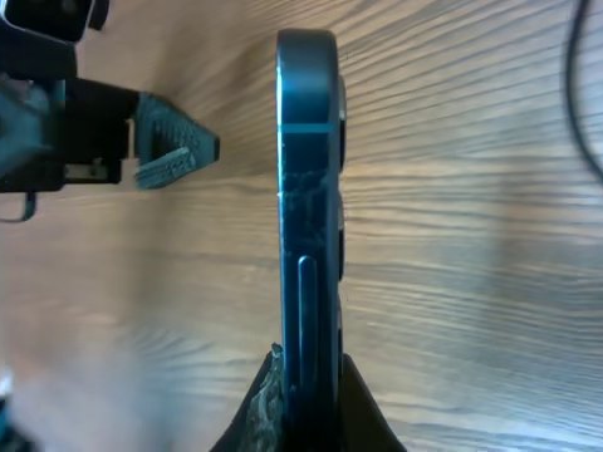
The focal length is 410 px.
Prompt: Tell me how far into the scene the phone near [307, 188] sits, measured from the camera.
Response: 6 centimeters

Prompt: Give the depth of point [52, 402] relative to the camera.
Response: 71 centimeters

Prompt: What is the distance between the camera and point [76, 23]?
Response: 24 centimeters

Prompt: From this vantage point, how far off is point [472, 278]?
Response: 25 centimeters

